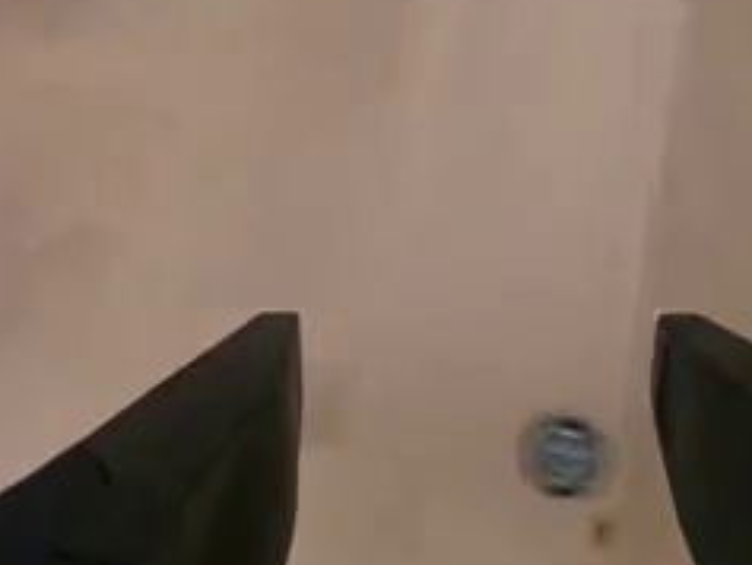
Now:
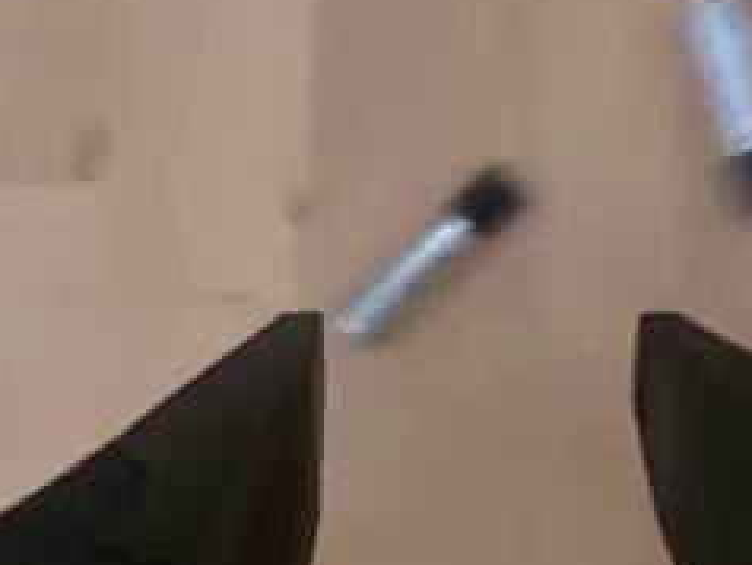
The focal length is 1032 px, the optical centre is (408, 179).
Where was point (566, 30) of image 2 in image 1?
out of view
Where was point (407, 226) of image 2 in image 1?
out of view
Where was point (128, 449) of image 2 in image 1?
on the gripper
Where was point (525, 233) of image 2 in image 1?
out of view
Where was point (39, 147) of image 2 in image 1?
hidden
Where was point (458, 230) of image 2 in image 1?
out of view
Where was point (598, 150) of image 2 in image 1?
out of view
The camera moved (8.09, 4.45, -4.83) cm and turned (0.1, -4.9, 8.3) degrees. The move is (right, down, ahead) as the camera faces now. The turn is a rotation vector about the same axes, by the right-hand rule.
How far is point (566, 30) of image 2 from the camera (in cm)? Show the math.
Same point in image 1: out of view, so can't triangulate
Estimated depth ~ 21.0 cm
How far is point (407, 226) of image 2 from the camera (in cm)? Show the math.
Same point in image 1: out of view, so can't triangulate
Estimated depth ~ 21.1 cm
